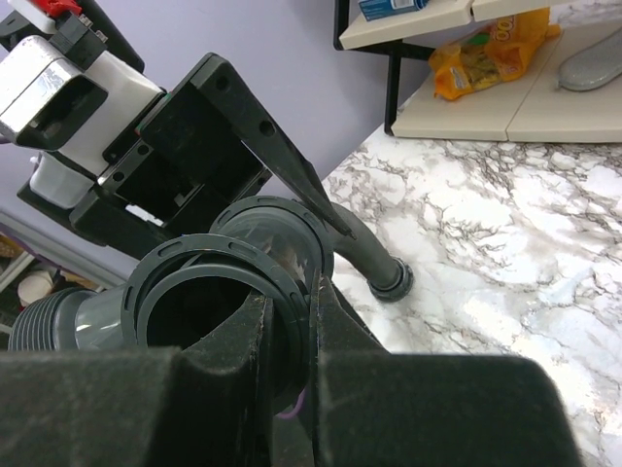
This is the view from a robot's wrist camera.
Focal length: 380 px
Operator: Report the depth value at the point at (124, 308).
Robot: Approximately 128 mm.
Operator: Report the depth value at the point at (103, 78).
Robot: Approximately 180 mm.
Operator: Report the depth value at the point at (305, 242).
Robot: Approximately 186 mm.
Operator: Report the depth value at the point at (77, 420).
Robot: Approximately 31 mm.
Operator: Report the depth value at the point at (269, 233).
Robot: Approximately 167 mm.
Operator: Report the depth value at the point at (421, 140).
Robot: Approximately 731 mm.
